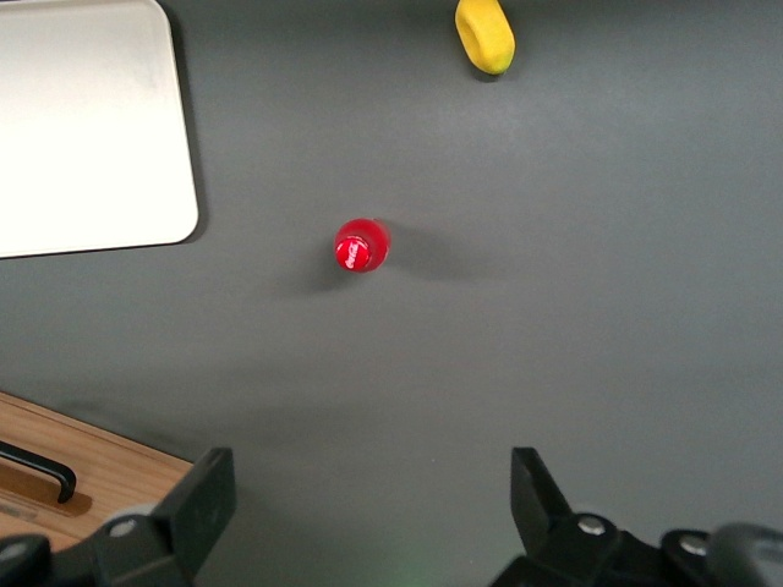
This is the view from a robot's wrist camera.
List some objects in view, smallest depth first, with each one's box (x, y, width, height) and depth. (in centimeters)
red bottle: [334, 218, 56, 55]; 40.9 cm
yellow mango: [455, 0, 60, 75]; 47.3 cm
white tray: [0, 0, 198, 257]; 53.8 cm
wooden drawer: [0, 393, 191, 157]; 54.1 cm

